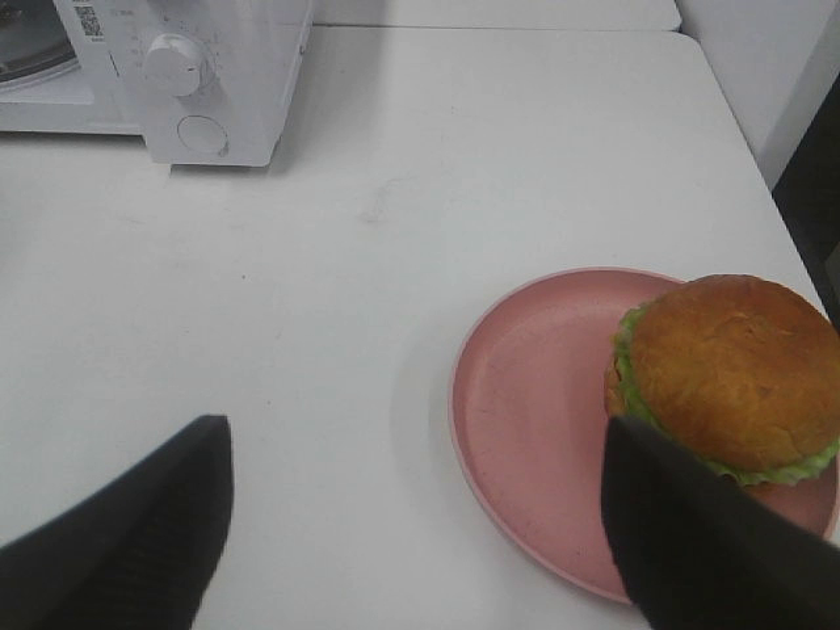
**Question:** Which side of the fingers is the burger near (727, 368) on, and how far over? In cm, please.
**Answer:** right: 13.3 centimetres

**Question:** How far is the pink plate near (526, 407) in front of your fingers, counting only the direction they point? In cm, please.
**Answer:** roughly 23.1 centimetres

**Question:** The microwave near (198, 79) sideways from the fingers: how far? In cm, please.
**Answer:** left: 14.0 centimetres

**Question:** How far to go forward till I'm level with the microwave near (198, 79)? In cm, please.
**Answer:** roughly 36.3 centimetres

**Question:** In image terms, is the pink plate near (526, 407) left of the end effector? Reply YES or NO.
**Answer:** NO

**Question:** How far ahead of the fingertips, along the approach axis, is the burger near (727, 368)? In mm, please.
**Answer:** roughly 144 millimetres

